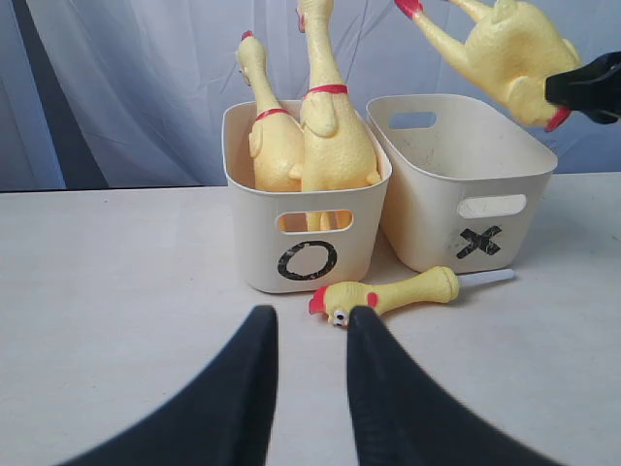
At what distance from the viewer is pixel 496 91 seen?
1.516 ft

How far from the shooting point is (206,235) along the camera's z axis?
636mm

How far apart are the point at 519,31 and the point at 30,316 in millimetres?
554

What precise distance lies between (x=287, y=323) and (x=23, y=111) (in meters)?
0.798

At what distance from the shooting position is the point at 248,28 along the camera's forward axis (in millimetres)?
761

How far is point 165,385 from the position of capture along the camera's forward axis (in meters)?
0.443

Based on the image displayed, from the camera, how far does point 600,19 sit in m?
0.798

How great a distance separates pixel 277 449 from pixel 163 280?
0.807ft

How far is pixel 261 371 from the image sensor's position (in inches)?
3.61

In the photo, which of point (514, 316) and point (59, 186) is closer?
point (514, 316)

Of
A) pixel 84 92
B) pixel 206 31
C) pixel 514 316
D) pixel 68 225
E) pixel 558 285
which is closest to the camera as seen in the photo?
pixel 514 316

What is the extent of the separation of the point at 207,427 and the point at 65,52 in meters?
0.934

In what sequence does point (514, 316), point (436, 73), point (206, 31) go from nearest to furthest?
point (514, 316) < point (206, 31) < point (436, 73)

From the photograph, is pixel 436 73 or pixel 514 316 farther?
pixel 436 73

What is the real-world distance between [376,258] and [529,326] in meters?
0.186

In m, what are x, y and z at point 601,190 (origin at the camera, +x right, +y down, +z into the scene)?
(0.467, -0.033, 0.773)

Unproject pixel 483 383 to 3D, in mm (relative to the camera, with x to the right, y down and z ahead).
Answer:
(165, 164, 457)

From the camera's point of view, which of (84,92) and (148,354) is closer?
(148,354)

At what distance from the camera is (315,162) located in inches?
20.47

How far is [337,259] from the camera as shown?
1.714 ft

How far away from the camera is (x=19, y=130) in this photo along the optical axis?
3.352ft

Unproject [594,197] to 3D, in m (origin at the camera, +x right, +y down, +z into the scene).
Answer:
(0.445, -0.021, 0.754)

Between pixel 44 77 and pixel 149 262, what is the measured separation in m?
0.530
